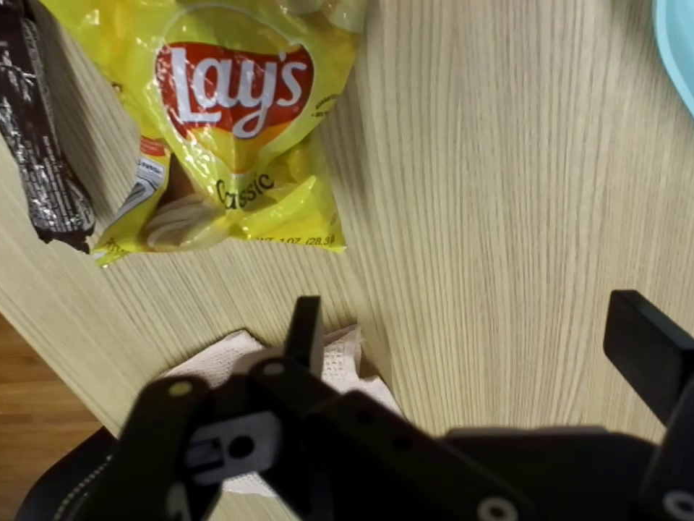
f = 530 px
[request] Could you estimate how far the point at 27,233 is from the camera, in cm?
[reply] 34.8 cm from the camera.
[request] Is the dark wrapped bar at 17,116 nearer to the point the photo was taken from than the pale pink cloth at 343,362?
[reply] Yes.
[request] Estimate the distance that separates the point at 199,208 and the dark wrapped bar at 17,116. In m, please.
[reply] I'd say 0.102 m.
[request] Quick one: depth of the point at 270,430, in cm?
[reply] 11.5 cm, roughly.
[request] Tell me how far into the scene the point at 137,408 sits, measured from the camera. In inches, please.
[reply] About 4.1 in from the camera.
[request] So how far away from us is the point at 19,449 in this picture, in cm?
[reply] 207.3 cm, roughly.
